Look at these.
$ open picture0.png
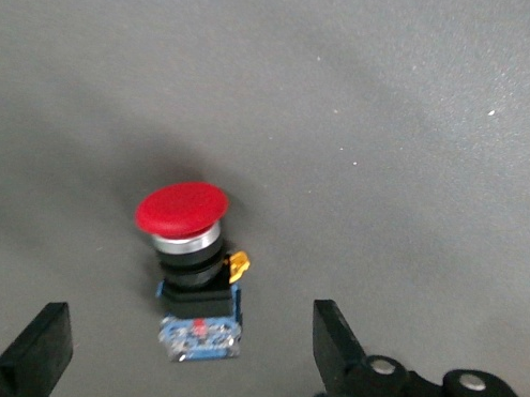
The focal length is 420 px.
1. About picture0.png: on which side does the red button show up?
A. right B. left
B
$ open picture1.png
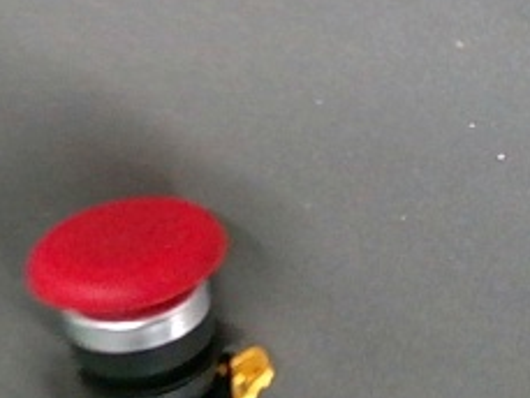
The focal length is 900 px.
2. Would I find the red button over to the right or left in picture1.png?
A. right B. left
B
